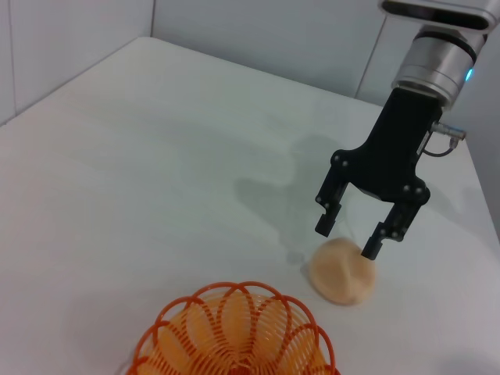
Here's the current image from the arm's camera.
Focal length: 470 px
Find the true width of the pastry at (341, 273). Roughly is fine. Spell it out.
Six centimetres.

distance from camera to the pastry at (341, 273)? Roughly is fine. Spell it out.
Forty-four centimetres.

How far is it from the basket at (235, 337) over to the pastry at (341, 273)? Roughly is fine. Spell it out.
Twelve centimetres.

